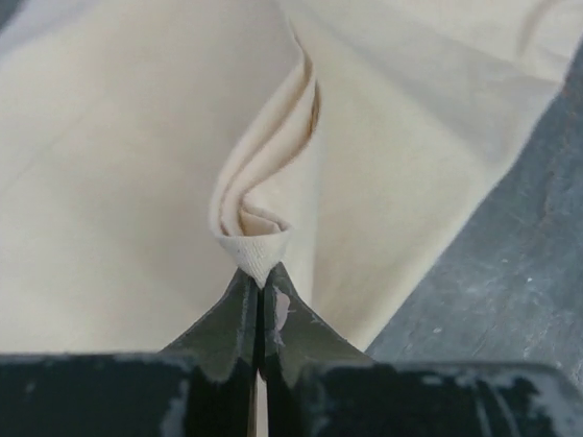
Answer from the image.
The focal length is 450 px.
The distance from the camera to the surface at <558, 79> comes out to 0.340 meters.
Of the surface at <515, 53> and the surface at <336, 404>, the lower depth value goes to the surface at <336, 404>.
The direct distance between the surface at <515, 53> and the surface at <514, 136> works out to 0.081 meters.
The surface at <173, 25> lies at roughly 0.298 meters from the camera.
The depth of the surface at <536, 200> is 0.348 meters.
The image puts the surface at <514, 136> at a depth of 0.301 meters.
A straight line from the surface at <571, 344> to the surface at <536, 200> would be 0.111 meters long.
